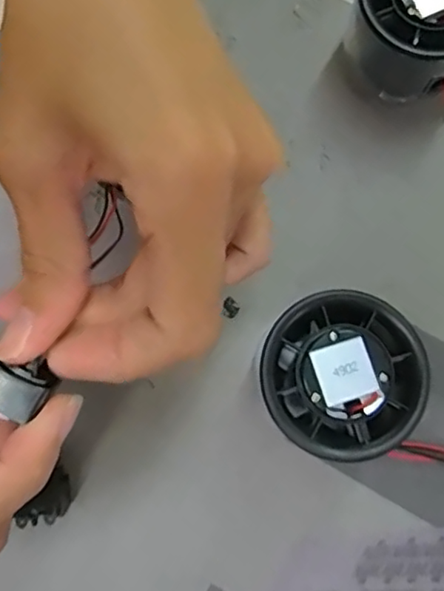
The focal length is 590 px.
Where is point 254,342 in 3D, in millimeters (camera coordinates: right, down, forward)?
(14, 20, 257)

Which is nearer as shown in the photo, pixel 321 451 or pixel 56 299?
pixel 56 299

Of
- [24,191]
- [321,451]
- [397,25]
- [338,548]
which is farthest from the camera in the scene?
[338,548]

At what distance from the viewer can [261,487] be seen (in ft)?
0.825

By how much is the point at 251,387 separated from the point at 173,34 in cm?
15.7

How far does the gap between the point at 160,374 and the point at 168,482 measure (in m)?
0.044

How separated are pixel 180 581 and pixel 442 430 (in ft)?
0.409

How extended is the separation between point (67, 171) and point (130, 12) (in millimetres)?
42

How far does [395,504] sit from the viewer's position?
9.87 inches

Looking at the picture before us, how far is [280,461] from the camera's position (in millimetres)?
253

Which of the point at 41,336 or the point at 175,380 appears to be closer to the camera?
the point at 41,336

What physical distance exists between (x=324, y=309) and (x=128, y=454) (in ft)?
0.348

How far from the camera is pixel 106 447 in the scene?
251mm

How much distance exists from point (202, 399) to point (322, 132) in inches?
5.25

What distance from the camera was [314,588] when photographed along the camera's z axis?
0.246 meters

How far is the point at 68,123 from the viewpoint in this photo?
0.451ft

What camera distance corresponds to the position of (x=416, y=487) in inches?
9.90

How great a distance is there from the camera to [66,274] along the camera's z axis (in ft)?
0.514

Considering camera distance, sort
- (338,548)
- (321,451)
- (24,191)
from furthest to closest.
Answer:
(338,548), (321,451), (24,191)

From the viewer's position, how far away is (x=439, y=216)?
0.267 metres

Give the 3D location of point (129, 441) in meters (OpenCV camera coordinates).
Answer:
(-0.039, 0.061, 0.252)

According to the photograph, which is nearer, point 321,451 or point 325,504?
point 321,451

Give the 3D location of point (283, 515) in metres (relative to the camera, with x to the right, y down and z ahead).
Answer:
(0.025, 0.090, 0.250)
